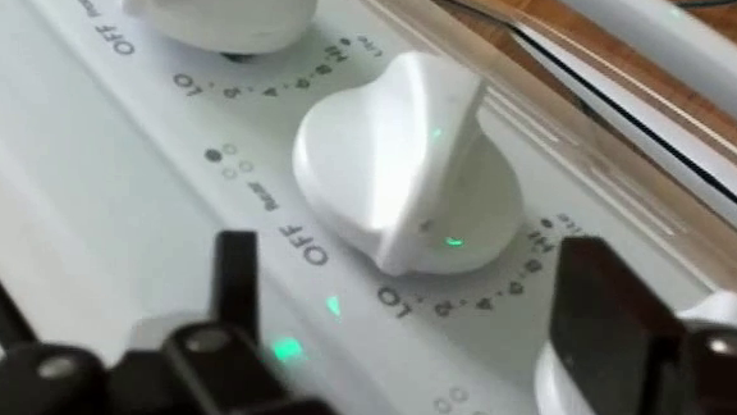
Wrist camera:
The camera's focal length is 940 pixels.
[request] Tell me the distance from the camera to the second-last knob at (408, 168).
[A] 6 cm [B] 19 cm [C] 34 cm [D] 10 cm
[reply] [B] 19 cm
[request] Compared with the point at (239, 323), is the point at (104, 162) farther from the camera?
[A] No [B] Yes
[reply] [B] Yes
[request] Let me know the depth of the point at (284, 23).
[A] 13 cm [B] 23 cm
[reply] [B] 23 cm
